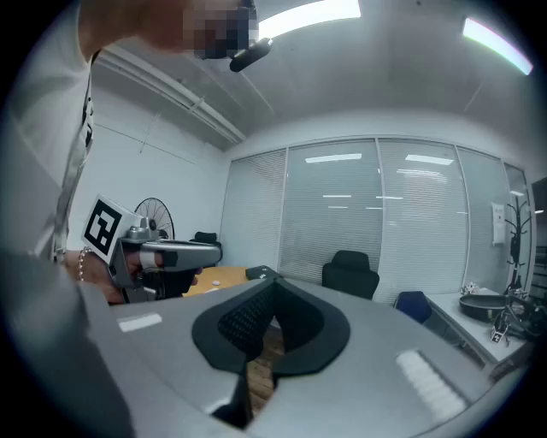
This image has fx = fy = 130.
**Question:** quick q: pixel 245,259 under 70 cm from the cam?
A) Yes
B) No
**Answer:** B

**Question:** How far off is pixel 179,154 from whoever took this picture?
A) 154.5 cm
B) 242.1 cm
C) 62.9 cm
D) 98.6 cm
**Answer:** A

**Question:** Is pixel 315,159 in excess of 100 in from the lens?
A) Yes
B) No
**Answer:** B

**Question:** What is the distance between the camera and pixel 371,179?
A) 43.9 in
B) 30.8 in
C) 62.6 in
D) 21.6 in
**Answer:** A

